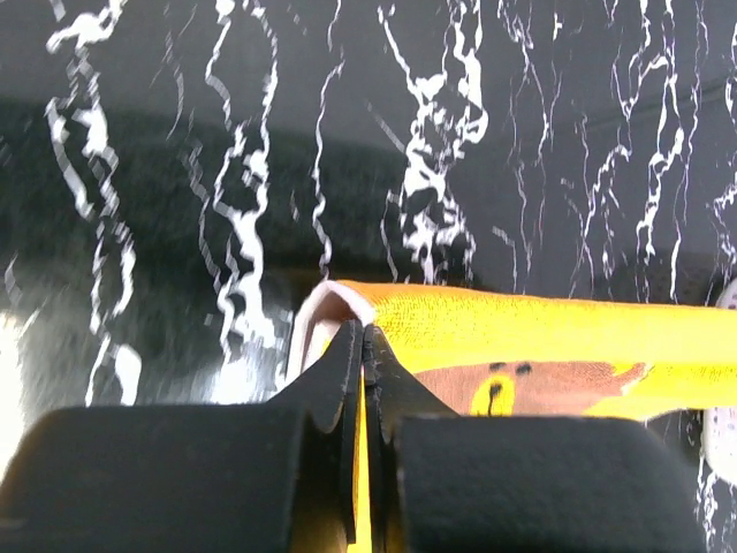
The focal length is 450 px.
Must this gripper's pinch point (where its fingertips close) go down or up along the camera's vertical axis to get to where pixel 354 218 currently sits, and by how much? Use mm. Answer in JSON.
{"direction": "up", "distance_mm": 52}

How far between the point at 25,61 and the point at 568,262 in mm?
313

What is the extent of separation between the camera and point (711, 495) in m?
0.432

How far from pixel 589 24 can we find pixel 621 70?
0.045 m

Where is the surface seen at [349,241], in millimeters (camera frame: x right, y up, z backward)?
(-11, 20, -233)

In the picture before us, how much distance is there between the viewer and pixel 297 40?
0.213m

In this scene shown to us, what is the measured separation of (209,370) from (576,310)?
168 mm

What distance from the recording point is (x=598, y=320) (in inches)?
7.96

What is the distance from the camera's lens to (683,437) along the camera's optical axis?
40.2 cm

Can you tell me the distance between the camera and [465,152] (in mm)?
265

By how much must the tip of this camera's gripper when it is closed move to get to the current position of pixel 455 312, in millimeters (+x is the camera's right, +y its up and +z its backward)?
(34, 7, -20)

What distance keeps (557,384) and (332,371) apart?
8.77 inches

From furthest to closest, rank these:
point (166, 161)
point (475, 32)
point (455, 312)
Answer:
point (475, 32)
point (166, 161)
point (455, 312)

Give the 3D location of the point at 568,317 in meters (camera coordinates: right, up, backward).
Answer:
(0.086, -0.016, -0.195)

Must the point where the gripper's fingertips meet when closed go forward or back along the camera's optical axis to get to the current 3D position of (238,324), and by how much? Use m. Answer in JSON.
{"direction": "forward", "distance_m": 0.060}

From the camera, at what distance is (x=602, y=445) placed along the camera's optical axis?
0.033 m

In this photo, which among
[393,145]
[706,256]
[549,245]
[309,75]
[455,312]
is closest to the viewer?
[455,312]

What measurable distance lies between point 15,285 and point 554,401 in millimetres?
286

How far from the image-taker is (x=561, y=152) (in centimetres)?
30.2

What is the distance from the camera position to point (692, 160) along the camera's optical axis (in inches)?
14.92

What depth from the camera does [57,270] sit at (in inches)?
6.88

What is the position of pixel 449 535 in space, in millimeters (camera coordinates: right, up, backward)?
(5, -17, -29)

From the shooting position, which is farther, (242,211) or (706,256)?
(706,256)

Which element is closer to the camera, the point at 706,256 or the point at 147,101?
the point at 147,101

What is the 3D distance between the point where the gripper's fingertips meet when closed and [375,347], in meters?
0.032

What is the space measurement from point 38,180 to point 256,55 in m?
0.105

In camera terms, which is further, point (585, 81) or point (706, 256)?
point (706, 256)
